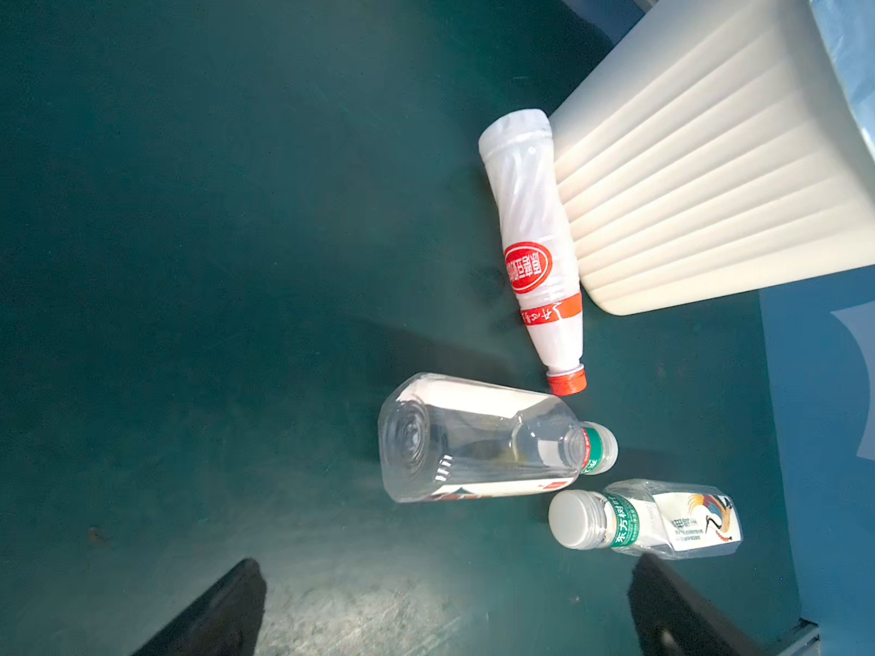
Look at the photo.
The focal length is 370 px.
Question: The white red-labelled bottle at (x=517, y=138) closer than 60 centimetres to the fingertips? (yes/no)
Answer: yes

